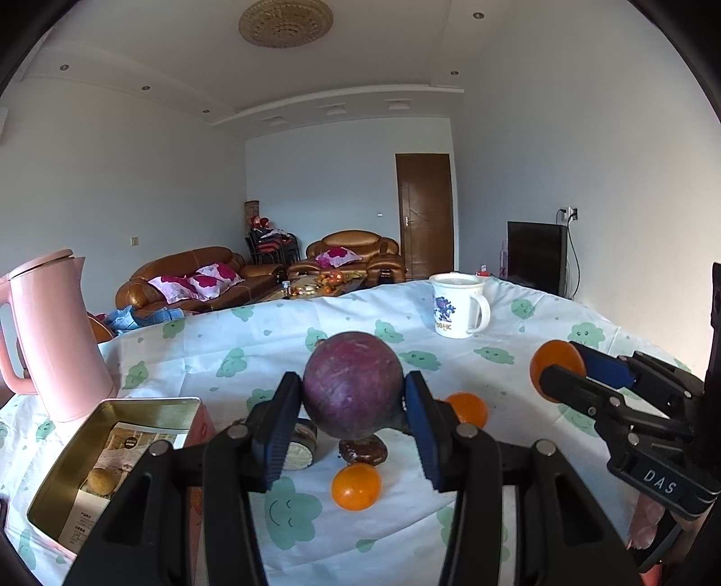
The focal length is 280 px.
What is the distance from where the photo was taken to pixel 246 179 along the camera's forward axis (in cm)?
426.9

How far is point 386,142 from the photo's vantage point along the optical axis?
12.695 feet

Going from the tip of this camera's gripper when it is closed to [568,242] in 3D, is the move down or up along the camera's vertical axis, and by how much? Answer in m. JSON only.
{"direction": "up", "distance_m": 0.400}

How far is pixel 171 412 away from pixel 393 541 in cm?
24.4

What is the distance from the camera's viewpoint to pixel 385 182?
4071mm

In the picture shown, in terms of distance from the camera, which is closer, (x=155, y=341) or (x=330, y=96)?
(x=155, y=341)

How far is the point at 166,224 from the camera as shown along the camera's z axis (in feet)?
8.431

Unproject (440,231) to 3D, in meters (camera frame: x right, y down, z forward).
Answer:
(1.433, -1.258, 4.202)

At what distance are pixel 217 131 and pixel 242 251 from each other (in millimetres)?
2086

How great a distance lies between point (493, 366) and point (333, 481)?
27.5 cm

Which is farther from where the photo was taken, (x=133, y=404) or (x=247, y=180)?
(x=247, y=180)

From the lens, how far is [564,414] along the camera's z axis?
222 mm

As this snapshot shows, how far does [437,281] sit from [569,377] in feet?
1.173

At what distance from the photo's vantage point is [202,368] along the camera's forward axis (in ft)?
1.235

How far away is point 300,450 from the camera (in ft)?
0.654

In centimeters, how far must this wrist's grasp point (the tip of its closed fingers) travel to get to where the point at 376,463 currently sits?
11.9

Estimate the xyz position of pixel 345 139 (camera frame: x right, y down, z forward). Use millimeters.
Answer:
(-113, -2762, 3920)

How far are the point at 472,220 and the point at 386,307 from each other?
3.493m

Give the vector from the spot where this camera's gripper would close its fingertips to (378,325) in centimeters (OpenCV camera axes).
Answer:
(4.7, -0.4, 36.4)

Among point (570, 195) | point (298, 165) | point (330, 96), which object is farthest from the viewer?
point (298, 165)

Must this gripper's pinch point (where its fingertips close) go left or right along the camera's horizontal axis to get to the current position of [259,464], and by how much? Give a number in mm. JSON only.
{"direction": "left", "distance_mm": 27}

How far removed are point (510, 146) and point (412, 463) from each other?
8.832 ft

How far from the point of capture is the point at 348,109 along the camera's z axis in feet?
11.144

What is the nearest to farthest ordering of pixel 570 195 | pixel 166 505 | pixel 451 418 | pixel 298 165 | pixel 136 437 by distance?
pixel 166 505 → pixel 451 418 → pixel 136 437 → pixel 570 195 → pixel 298 165

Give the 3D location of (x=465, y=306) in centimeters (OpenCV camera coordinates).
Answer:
(18.3, -0.3, 42.1)

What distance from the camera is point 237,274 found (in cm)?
310.0
